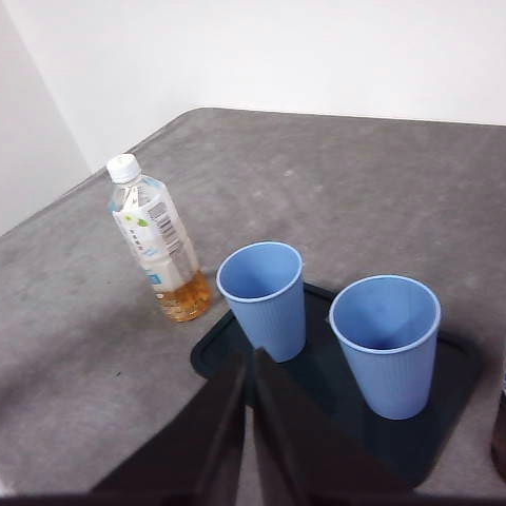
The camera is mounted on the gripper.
pos of the bottle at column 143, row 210 relative to cam, x right, y down, z forward, in inches
Answer:
-4.0, -1.6, 18.5
Give me the signed offset of the blue cup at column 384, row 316 from the camera along each of the axes x right, y down, z forward, in inches.
Answer:
4.8, 2.3, 16.6
